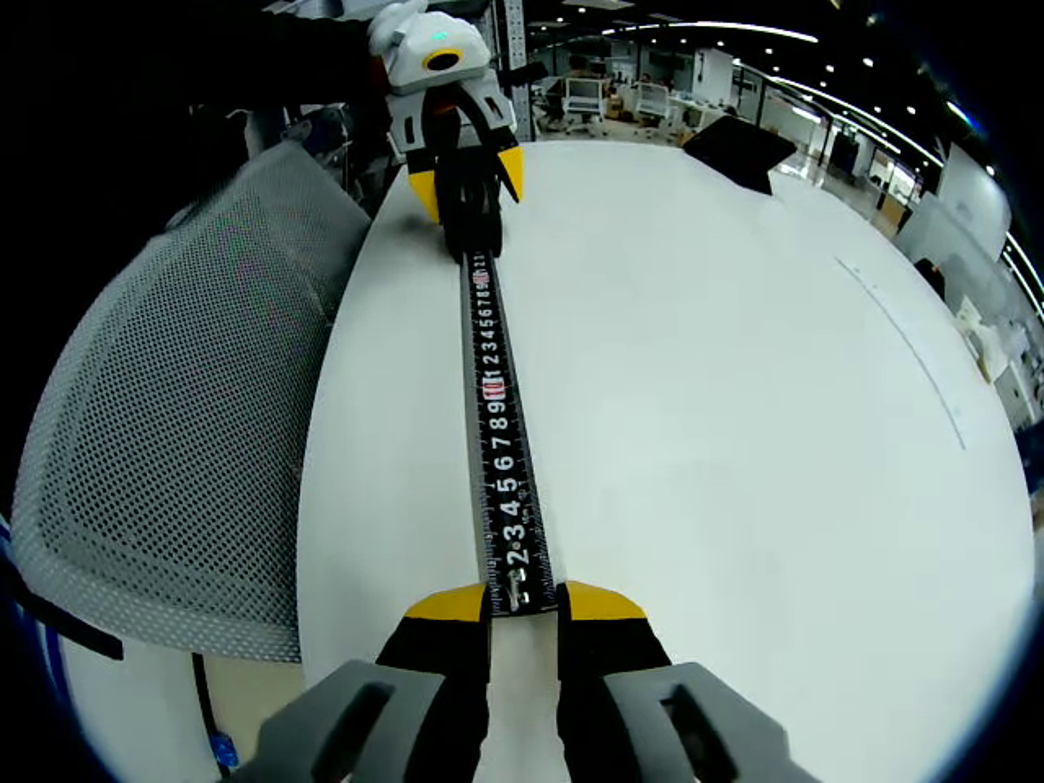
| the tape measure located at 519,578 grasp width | 2.3 cm |
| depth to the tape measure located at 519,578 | 11.5 cm |
